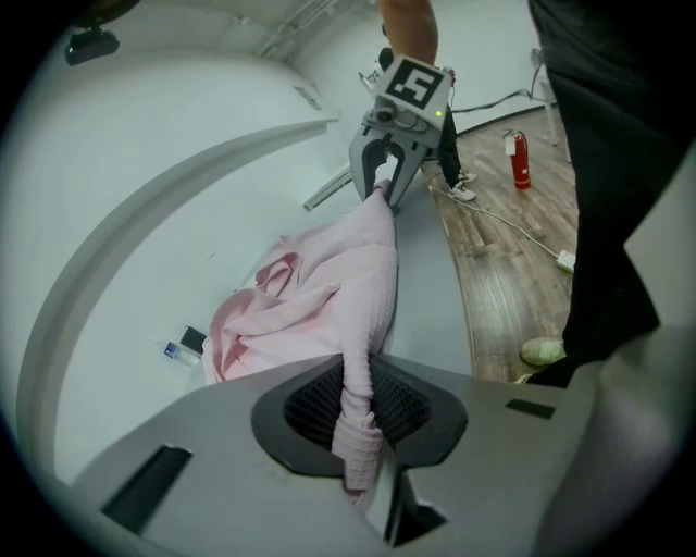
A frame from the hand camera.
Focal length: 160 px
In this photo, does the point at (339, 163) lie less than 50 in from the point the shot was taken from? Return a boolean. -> False
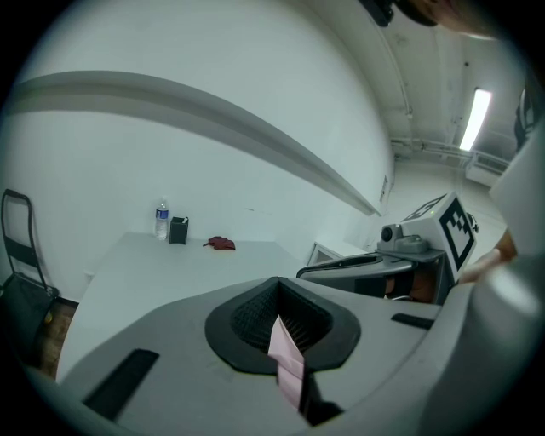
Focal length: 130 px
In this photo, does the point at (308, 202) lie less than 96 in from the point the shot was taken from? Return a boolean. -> True
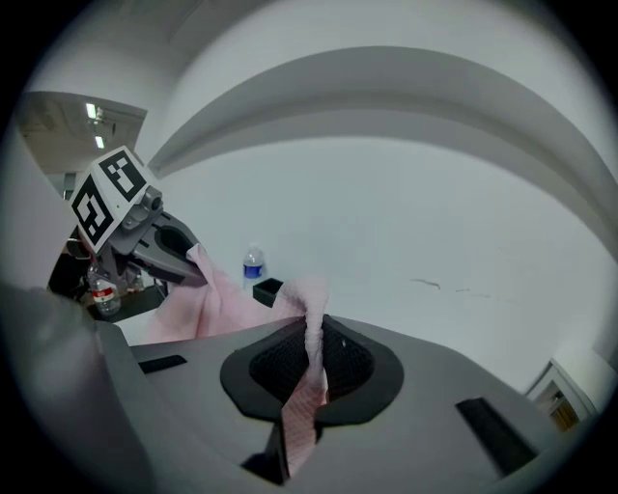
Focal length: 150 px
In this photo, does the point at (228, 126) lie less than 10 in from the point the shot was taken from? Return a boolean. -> False
